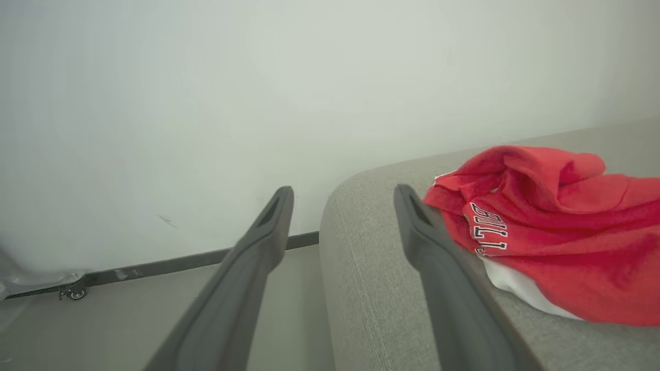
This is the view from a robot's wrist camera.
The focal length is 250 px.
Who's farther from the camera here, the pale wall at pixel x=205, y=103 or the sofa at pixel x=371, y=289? I'd go with the pale wall.
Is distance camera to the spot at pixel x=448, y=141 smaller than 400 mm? nope
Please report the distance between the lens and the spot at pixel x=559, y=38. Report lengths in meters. About 0.631 m.
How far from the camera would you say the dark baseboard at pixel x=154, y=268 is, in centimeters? 83.2 cm, roughly.
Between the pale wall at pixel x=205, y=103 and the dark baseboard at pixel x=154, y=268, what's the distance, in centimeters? Straight line: 57.9 cm.
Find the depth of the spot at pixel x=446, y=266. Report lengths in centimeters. The spot at pixel x=446, y=266 sits about 7.6 cm away.
